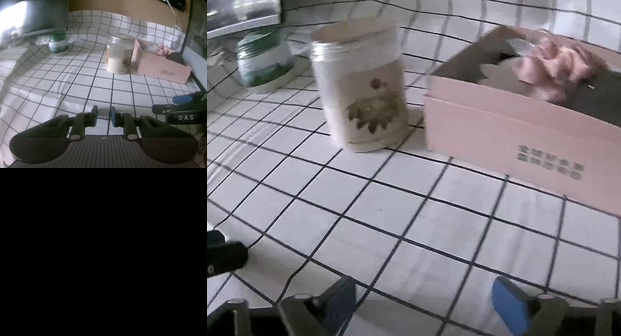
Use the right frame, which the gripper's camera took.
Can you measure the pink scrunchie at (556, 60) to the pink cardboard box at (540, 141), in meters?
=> They're about 0.064 m apart.
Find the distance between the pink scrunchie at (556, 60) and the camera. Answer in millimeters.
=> It's about 192 mm away.
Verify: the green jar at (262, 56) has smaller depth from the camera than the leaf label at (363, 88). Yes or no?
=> No
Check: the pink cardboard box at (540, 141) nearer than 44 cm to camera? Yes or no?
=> Yes
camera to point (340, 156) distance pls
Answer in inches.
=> Close to 10.2 in.
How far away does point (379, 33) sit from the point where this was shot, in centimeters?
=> It's roughly 20.6 cm from the lens.
